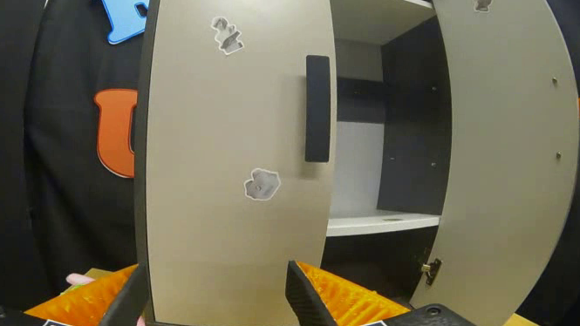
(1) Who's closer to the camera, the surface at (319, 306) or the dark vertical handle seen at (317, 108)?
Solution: Looks like the surface at (319, 306).
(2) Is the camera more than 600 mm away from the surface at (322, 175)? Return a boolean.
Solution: False
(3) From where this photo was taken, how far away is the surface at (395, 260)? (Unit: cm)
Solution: Depth: 57.4 cm.
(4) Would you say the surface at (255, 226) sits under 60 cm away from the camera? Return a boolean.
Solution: True
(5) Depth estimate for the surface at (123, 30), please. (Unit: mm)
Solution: The depth is 611 mm.
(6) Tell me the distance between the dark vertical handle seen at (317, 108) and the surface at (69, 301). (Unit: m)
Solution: Approximately 0.294 m.
